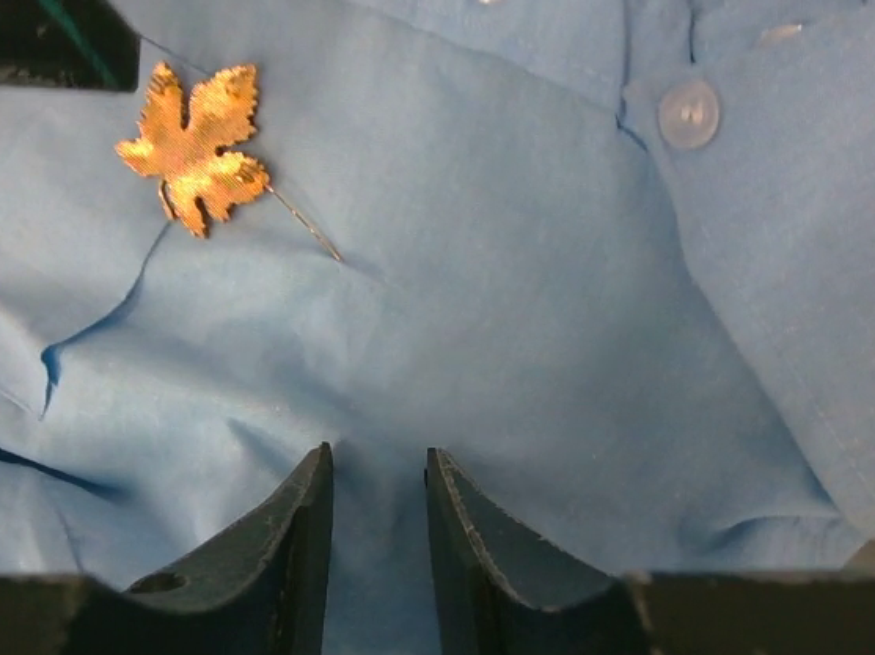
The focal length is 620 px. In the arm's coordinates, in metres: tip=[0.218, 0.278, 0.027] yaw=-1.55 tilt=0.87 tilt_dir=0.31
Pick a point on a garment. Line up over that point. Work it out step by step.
Garment: at (633, 322)
Where the gripper would land: (380, 464)
Gap right in the picture ≈ 0.058 m
Gap up in the picture ≈ 0.033 m
Picture right, in the arm's axes = (cos(yaw), sin(yaw)) = (cos(-1.55), sin(-1.55)) = (0.021, -1.000)
Picture up, in the arm's axes = (-sin(yaw), cos(yaw)) = (1.000, 0.021)
Move = gap right × picture right + gap up × picture up = 0.058 × (0.021, -1.000) + 0.033 × (1.000, 0.021) = (0.034, -0.057) m
New position = tip + move = (0.218, 0.278) + (0.034, -0.057) = (0.252, 0.221) m
Distance to move = √(0.034² + (-0.057)²) = 0.066 m
Lined up to begin with (within 0.02 m)? 0.066 ≥ 0.02, so no
